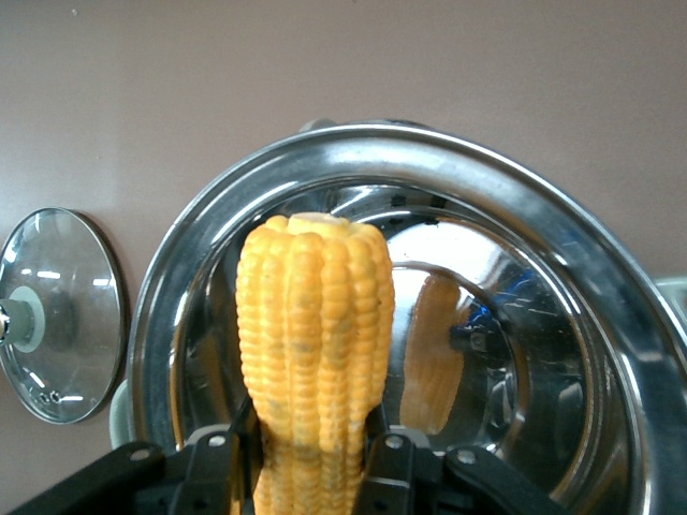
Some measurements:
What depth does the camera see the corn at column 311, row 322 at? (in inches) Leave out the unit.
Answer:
4.5
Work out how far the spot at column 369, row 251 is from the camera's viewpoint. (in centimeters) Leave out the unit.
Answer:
11.5
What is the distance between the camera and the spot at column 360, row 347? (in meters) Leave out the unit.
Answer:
0.118
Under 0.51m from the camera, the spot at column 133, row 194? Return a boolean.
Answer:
true
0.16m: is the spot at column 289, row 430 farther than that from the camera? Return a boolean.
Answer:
false
